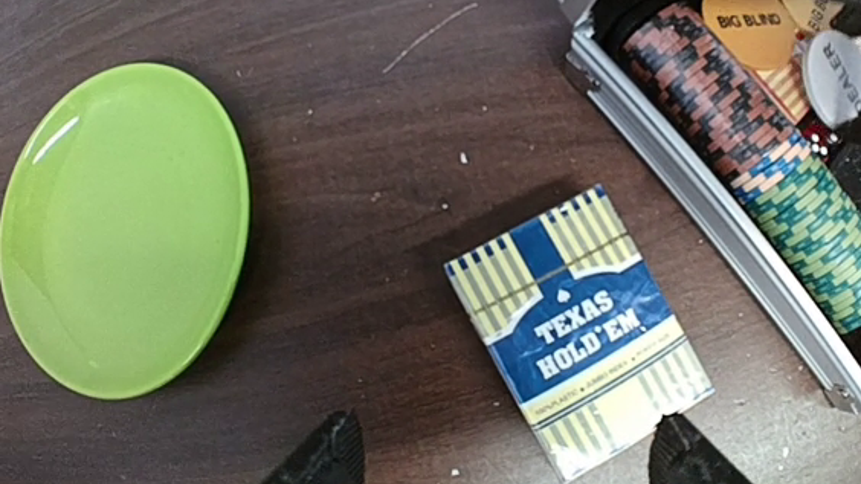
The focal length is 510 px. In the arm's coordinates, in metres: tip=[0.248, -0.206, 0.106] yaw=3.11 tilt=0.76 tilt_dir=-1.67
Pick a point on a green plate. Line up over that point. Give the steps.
Green plate: pixel (122, 223)
Where the gripper would land: (490, 399)
Gap right in the image ≈ -0.170 m
Gap up in the image ≈ 0.061 m
Image right, in the arm's axes = (cos(yaw), sin(yaw)) = (cos(3.11), sin(3.11)) = (-1.000, 0.032)
Image up, in the arm's axes = (-sin(yaw), cos(yaw)) = (-0.032, -1.000)
Move = gap right × image right + gap up × image up = -0.170 × (-1.000, 0.032) + 0.061 × (-0.032, -1.000) = (0.168, -0.066) m
New position = tip + move = (0.248, -0.206) + (0.168, -0.066) = (0.416, -0.272) m
Distance to move = √(0.168² + (-0.066)²) = 0.180 m
Lined up before the move (within 0.02 m)? 0.180 ≥ 0.02, so no
